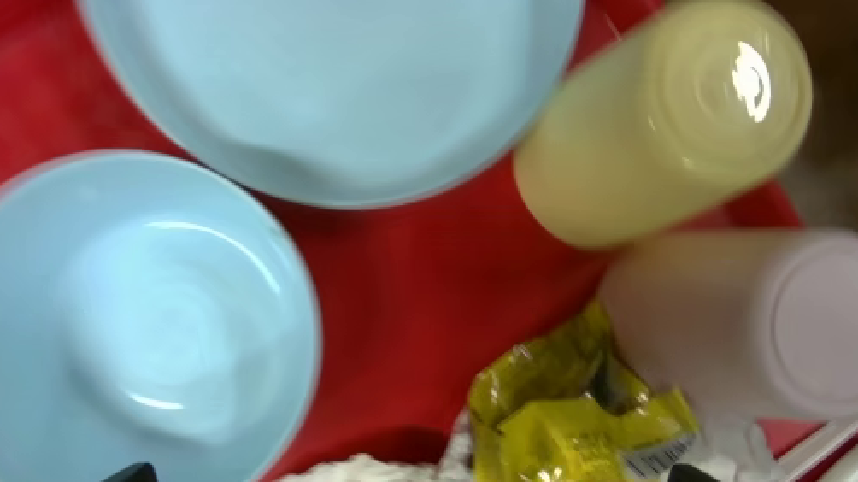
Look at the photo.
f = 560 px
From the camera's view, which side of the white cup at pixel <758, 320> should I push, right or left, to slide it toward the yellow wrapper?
right

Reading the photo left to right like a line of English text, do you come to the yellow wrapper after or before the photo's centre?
after

